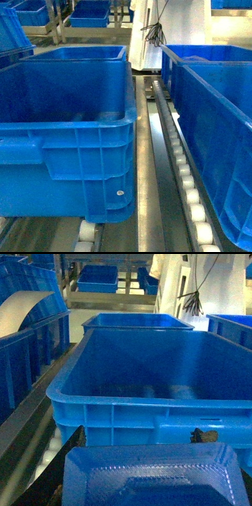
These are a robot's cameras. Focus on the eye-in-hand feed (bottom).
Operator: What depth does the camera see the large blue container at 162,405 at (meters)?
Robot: 0.210 meters
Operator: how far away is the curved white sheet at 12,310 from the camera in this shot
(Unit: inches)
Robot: 21.8 inches
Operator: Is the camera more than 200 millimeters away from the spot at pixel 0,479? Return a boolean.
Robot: true
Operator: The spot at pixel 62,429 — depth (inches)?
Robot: 9.2 inches
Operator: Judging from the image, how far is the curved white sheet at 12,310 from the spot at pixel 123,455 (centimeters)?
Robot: 59.3 centimeters
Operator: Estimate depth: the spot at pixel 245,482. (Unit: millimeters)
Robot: 67 millimeters
